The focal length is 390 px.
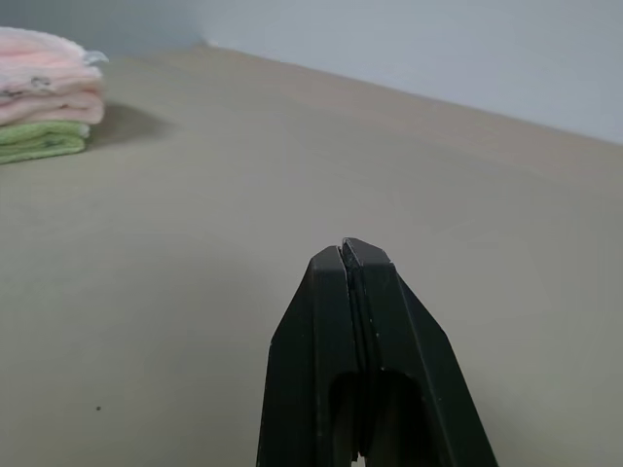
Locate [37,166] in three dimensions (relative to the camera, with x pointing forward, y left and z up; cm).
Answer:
(37.9, 27.0, 6.6)

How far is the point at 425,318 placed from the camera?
0.221 ft

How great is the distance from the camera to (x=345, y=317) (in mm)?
66

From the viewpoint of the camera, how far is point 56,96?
0.376 meters

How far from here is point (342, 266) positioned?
3.09 inches

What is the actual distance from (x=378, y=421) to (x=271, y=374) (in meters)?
0.020

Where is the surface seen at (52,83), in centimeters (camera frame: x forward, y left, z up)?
(36.3, 24.5, 14.4)

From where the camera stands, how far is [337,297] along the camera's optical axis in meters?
0.070

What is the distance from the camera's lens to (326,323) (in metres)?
0.065

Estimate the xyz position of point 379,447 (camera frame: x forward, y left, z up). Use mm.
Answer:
(64, -12, -36)

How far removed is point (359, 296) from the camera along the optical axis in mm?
70

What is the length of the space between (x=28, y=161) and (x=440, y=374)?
1.504ft

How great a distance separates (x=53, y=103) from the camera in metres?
0.377

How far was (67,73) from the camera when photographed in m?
0.372
